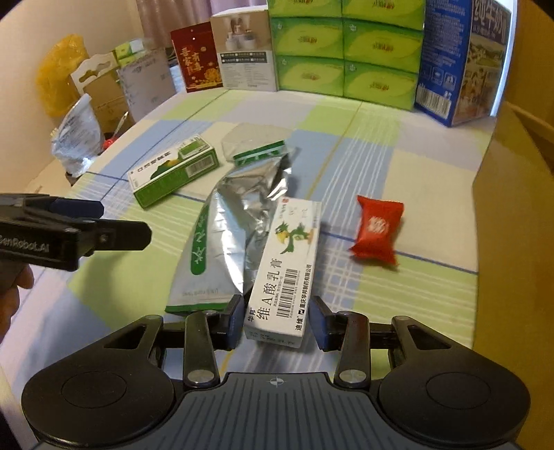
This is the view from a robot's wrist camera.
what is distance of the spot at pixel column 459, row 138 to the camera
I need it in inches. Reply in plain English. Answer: From the viewpoint of this photo, the spot at pixel column 459, row 138 is 13.0 inches away.
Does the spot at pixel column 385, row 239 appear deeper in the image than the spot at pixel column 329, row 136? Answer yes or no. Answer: no
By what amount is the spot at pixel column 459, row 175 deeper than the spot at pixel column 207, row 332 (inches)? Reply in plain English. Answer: The depth of the spot at pixel column 459, row 175 exceeds that of the spot at pixel column 207, row 332 by 7.7 inches.
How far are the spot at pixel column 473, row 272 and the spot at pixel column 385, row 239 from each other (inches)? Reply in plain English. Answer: Measured point to point, the spot at pixel column 473, row 272 and the spot at pixel column 385, row 239 are 4.1 inches apart.
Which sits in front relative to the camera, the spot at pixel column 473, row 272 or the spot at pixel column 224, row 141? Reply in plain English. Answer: Of the spot at pixel column 473, row 272 and the spot at pixel column 224, row 141, nearest the camera position is the spot at pixel column 473, row 272.
